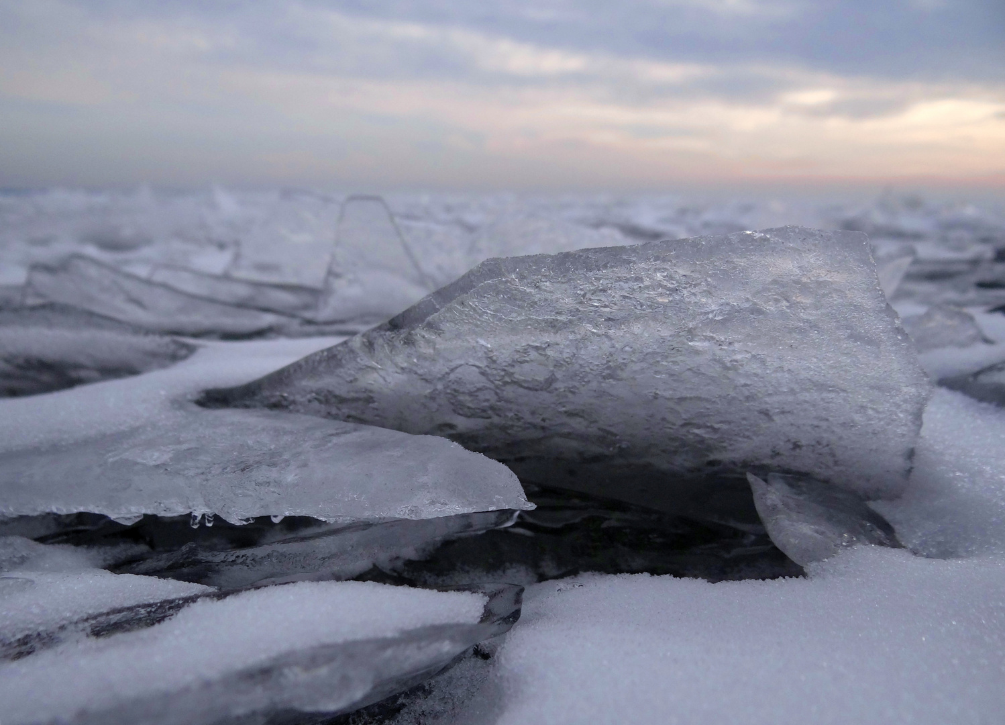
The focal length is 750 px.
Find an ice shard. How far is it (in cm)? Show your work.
Pixel: (644, 368)
Endpoints: (202, 398), (916, 363)
Apparent size = sqrt((916 - 202)^2 + (398 - 363)^2) = 715 px
Physical size: about 45.0 cm
Depth = focal length * physical size / apparent size = 750 * 45.0 / 715 = 47.2 cm
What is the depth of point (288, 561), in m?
0.44
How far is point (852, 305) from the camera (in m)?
0.46
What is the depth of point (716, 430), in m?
0.48
